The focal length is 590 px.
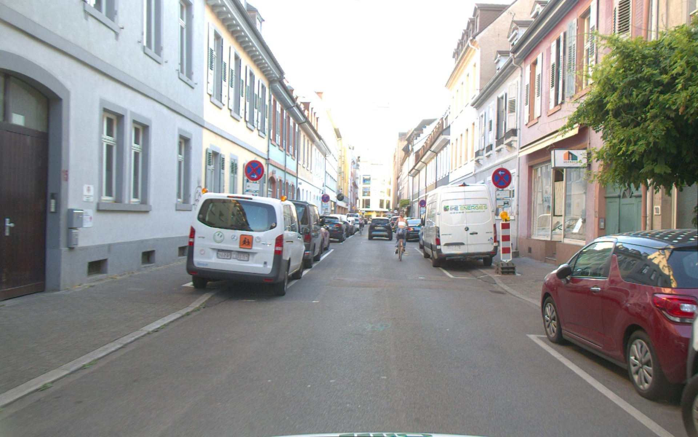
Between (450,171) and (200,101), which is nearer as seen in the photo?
(200,101)

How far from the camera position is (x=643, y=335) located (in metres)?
5.54

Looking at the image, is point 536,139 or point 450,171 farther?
point 450,171

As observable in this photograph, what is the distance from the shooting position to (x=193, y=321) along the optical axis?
894cm

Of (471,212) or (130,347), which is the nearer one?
(130,347)

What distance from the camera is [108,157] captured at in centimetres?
1254

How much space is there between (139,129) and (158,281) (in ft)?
12.1

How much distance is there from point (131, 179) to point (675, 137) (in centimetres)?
1071

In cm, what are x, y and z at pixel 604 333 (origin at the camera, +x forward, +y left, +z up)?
(641, -273, -123)

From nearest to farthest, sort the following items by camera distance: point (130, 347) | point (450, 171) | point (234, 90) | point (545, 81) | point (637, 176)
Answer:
point (130, 347)
point (637, 176)
point (545, 81)
point (234, 90)
point (450, 171)

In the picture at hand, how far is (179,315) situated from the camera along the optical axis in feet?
30.4

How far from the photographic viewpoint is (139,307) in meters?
9.78

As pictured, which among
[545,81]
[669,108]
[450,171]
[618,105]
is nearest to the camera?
[669,108]

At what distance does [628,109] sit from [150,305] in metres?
8.36

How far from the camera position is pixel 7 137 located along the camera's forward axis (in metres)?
9.10

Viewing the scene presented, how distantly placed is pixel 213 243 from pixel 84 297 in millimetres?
2350

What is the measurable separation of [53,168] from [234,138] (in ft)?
40.7

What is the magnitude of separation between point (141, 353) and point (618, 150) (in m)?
7.94

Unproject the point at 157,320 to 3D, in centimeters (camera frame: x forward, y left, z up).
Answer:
(874, 293, -150)

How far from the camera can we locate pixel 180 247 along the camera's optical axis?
16546 millimetres

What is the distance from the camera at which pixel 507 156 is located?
2711cm

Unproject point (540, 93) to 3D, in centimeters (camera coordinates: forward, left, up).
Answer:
(2156, -681, 425)

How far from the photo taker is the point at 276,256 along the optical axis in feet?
36.1
